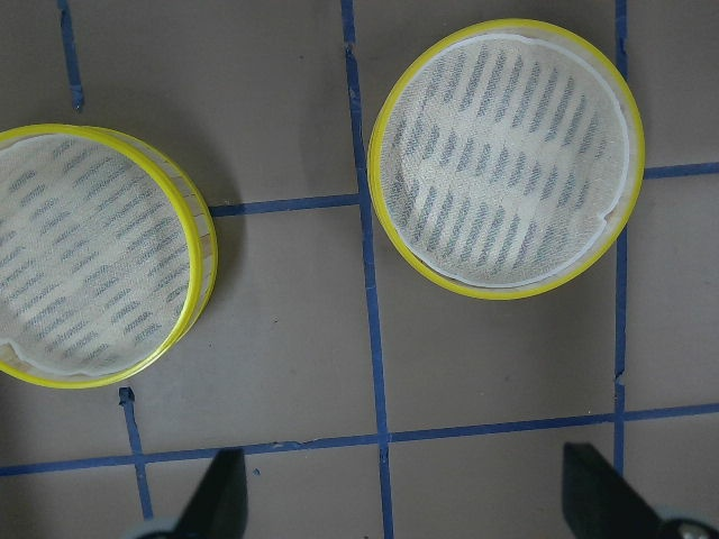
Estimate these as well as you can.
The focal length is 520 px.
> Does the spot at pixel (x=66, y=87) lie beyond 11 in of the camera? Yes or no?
yes
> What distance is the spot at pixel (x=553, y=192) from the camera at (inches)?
18.4 in
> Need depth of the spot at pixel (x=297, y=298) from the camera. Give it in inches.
19.5 in
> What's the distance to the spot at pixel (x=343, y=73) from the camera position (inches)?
18.2 in
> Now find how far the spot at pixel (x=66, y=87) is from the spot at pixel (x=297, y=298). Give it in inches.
10.8 in
